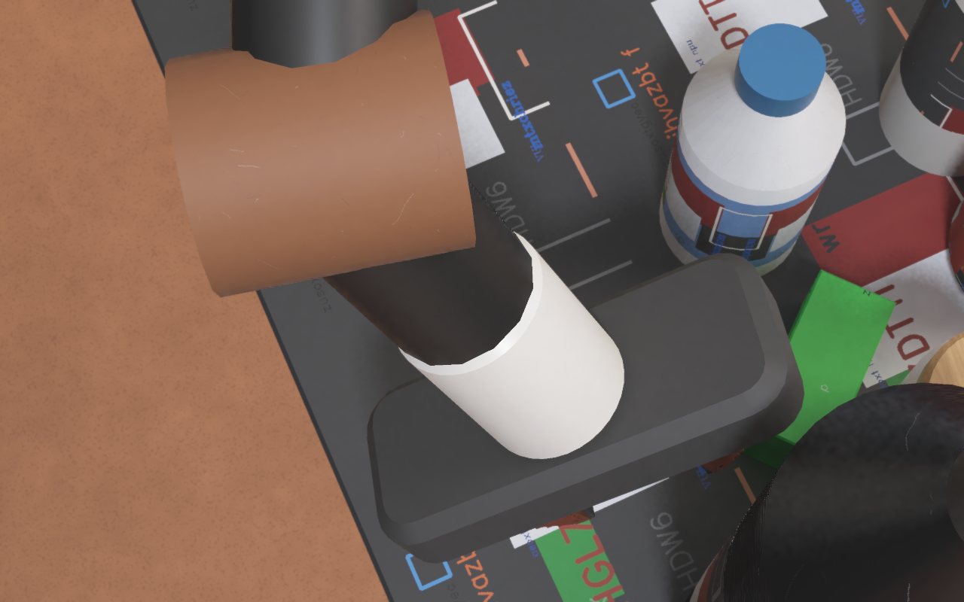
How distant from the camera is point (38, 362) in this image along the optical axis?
1472mm

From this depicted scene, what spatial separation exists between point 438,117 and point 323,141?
0.084ft

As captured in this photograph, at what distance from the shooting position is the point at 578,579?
61.3cm

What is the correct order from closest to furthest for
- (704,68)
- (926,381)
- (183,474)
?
(926,381), (704,68), (183,474)

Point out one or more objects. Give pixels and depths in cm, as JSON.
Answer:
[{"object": "bottle", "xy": [752, 149], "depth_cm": 55.2}]

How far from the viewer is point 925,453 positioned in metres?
0.34

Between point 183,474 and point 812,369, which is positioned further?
point 183,474

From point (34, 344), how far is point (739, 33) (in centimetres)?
97.1

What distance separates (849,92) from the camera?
2.234ft

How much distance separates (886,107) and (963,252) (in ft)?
0.25

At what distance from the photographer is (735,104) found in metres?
0.55

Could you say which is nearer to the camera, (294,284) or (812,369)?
(812,369)

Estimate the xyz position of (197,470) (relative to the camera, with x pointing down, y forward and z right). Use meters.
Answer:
(0.158, 1.434, -0.265)

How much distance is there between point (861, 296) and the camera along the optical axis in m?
0.61

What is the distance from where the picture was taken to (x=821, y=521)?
0.36 m

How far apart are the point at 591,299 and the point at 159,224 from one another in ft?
3.09

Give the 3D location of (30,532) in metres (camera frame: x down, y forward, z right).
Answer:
(0.214, 1.418, -0.416)

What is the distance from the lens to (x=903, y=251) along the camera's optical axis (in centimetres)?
65.6
